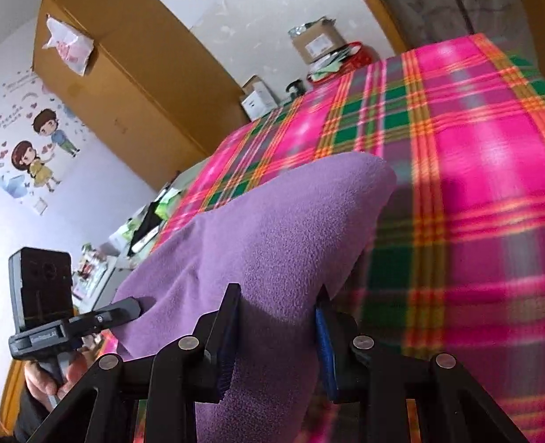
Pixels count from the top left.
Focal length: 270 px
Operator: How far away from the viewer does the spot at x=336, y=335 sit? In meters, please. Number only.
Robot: 0.08
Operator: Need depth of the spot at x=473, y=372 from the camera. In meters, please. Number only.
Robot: 0.11
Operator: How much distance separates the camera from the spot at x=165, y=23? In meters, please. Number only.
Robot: 1.20
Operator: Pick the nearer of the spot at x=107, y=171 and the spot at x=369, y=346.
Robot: spot at x=369, y=346
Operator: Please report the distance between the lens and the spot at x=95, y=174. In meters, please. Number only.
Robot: 1.65
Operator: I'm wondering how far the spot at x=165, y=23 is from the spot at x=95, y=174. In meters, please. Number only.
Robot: 1.13
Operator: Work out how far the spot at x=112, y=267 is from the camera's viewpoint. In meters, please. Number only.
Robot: 1.28
